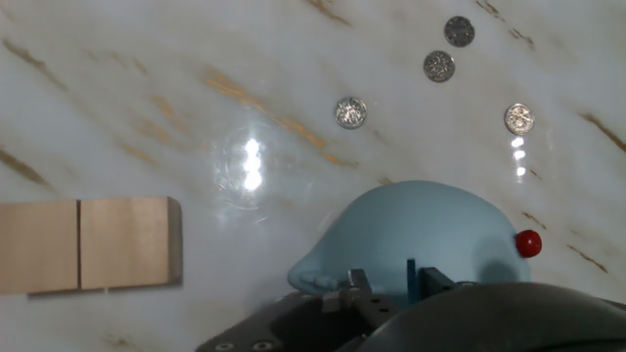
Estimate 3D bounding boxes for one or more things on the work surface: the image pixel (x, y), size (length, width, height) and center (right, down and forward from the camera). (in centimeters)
wooden block: [131, 242]; [5.0, 4.9, 4.9]; [-10.8, 4.0, 27.8] cm

